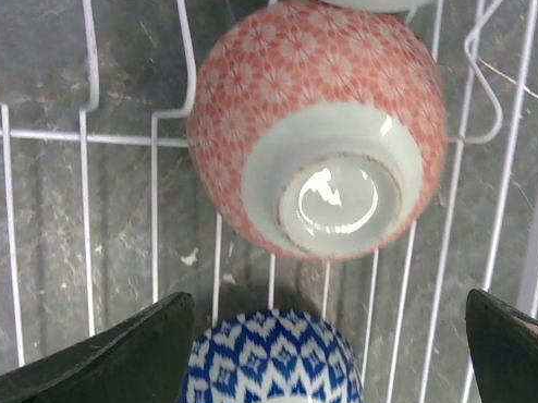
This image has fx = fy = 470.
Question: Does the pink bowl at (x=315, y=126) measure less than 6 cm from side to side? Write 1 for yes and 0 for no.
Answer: 0

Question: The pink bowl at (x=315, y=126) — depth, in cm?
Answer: The depth is 15.8 cm.

